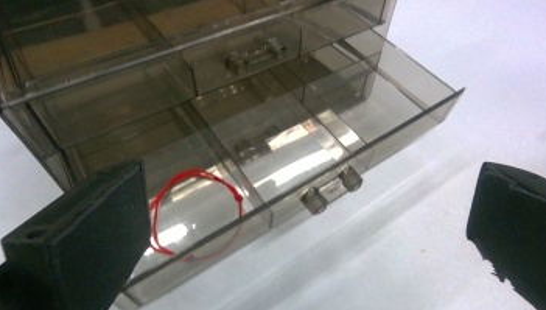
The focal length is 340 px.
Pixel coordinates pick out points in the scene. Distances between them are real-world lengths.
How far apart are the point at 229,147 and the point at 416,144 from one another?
147 mm

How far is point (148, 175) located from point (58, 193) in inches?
2.95

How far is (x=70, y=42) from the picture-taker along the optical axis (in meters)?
0.208

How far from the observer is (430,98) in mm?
229

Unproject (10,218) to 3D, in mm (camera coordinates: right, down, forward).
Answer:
(-170, 41, 218)

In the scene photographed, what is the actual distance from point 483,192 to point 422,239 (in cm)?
14.6

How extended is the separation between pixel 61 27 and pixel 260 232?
0.579ft

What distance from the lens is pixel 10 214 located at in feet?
0.723

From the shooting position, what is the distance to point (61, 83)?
0.469ft

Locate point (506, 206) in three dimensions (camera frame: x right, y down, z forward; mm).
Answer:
(53, 12, 75)

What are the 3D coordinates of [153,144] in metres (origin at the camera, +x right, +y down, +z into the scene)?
(-0.070, -0.006, 0.200)

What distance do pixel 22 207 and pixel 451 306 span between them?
275mm

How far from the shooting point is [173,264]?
0.459ft

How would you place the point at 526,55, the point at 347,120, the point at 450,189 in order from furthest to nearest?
the point at 526,55 → the point at 347,120 → the point at 450,189

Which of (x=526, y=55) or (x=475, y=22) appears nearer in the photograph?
(x=526, y=55)

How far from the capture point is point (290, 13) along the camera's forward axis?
7.46 inches

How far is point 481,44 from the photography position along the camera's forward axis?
0.360m

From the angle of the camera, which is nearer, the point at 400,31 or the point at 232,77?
the point at 232,77

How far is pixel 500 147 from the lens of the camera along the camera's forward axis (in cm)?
26.4

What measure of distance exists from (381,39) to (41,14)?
0.742ft

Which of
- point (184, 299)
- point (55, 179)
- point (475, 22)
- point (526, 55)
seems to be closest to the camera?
point (55, 179)

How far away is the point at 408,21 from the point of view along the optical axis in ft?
1.275

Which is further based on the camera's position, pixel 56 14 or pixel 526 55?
pixel 526 55
